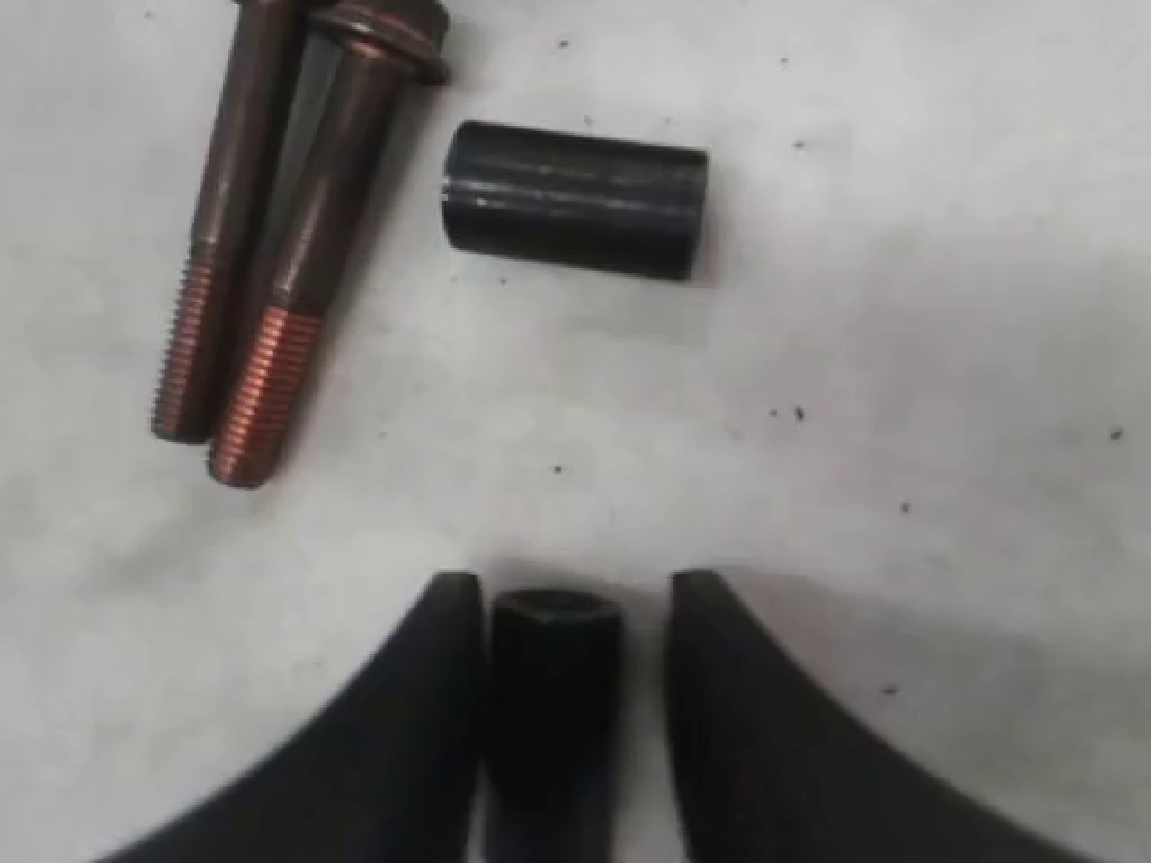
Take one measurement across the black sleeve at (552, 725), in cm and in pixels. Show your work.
True size ≈ 1.7 cm
Opposite edges: (488, 723), (619, 729)
Size in pixels = √((619 - 488)² + (729 - 723)²) = 131 px
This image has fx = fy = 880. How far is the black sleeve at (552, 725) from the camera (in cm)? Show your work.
Distance from the camera = focal length · true size / size in pixels = 880 · 1.7 / 131 = 11.4 cm
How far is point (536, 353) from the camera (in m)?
0.13
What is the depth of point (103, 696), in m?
0.14
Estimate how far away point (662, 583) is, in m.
0.13
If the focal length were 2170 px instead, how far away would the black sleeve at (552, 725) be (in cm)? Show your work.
Distance from the camera = focal length · true size / size in pixels = 2170 · 1.7 / 131 = 28.2 cm
